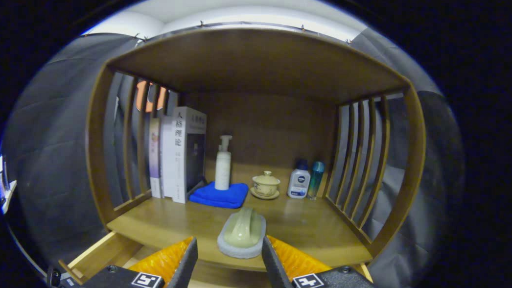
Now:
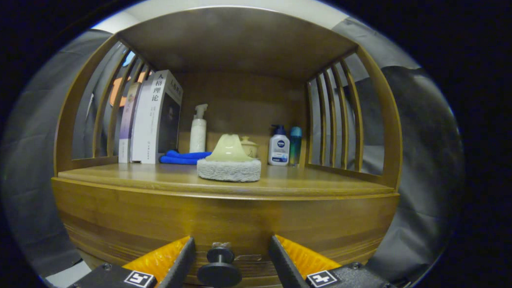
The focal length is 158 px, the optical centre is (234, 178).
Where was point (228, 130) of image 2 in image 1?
[252, 161]
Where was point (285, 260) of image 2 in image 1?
on the gripper
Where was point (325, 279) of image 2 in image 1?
on the gripper
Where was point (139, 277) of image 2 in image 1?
on the gripper
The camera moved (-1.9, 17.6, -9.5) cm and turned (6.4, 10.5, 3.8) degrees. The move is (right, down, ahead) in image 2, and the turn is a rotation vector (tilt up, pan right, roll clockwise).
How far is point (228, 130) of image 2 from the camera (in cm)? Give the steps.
Same point in image 1: (252, 161)
Lens distortion: too large to triangulate
Estimated depth ≈ 50.3 cm
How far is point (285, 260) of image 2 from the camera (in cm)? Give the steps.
Same point in image 1: it moves with the camera, so can't triangulate
Estimated depth ≈ 9.8 cm
